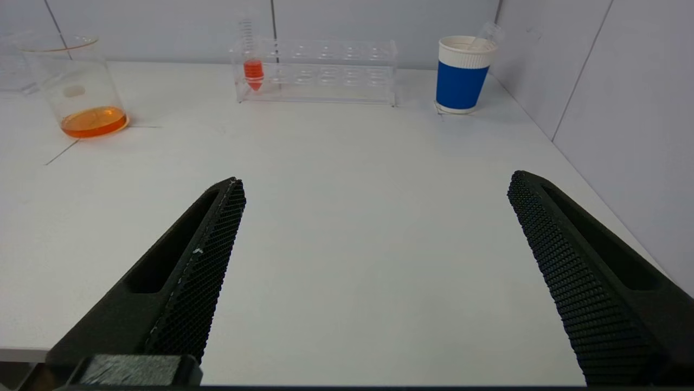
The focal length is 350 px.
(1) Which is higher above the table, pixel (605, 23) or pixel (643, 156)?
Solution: Pixel (605, 23)
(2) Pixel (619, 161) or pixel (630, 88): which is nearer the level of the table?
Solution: Pixel (619, 161)
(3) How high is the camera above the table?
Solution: 216mm
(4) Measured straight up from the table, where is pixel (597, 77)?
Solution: 94mm
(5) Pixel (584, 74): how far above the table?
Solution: 89mm
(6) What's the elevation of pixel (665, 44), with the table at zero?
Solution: 142mm
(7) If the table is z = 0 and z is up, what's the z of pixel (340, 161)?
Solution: 0mm
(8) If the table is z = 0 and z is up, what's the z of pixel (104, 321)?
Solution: 153mm
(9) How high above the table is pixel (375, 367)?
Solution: 0mm
